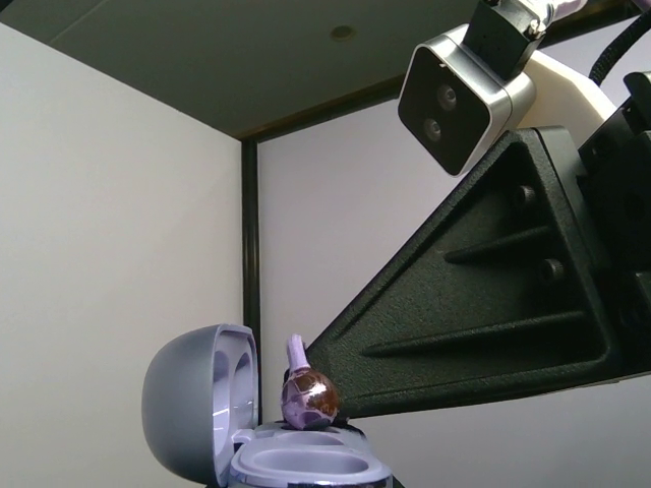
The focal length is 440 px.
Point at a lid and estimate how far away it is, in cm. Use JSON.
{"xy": [199, 393], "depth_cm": 9.5}
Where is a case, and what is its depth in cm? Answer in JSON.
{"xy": [212, 444], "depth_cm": 9.5}
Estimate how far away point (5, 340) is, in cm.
60.6
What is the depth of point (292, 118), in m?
2.923
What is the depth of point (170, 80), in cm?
237.9
